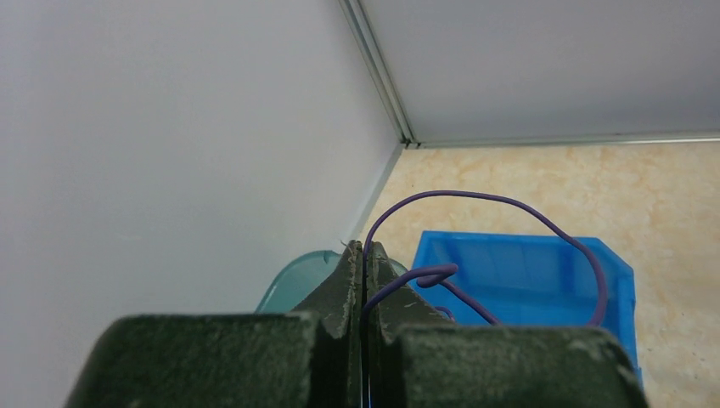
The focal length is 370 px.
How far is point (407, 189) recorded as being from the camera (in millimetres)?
735

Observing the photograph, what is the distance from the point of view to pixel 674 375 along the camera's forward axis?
380 mm

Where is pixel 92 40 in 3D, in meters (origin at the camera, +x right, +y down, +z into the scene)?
(-0.275, -0.164, 0.364)

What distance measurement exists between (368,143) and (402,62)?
17.5cm

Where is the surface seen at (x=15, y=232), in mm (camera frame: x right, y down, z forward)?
(-314, 25, 325)

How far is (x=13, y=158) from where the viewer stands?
321mm

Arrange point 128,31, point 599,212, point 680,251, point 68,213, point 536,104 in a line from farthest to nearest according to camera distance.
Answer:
point 536,104
point 599,212
point 680,251
point 128,31
point 68,213

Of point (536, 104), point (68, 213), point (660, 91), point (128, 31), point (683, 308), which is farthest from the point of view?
point (536, 104)

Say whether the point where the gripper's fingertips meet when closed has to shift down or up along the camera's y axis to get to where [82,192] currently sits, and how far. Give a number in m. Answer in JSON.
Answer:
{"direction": "up", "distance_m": 0.031}

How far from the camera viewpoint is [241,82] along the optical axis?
50.9cm

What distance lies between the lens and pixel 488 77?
0.69 metres

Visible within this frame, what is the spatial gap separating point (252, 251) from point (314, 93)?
0.29 metres

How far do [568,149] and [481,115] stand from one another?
187 millimetres

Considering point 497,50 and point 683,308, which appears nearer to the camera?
point 683,308

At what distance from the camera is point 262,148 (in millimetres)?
546

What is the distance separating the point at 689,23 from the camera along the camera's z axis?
0.50 m

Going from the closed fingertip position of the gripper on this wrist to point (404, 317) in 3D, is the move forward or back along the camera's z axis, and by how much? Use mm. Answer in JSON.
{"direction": "back", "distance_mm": 73}

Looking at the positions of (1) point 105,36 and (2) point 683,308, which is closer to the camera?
(1) point 105,36

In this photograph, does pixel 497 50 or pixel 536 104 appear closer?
pixel 497 50

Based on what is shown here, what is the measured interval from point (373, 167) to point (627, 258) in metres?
0.48

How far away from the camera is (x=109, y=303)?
0.39 metres

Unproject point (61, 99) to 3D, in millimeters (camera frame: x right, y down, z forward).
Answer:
(-291, -100, 347)

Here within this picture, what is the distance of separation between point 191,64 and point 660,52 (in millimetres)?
665

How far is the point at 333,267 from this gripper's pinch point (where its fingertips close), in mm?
441

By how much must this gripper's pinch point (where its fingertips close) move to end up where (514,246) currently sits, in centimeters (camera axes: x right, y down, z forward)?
(17.8, 3.2, 28.9)

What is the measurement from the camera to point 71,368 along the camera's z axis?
0.36 metres

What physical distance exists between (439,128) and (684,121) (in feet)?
1.41
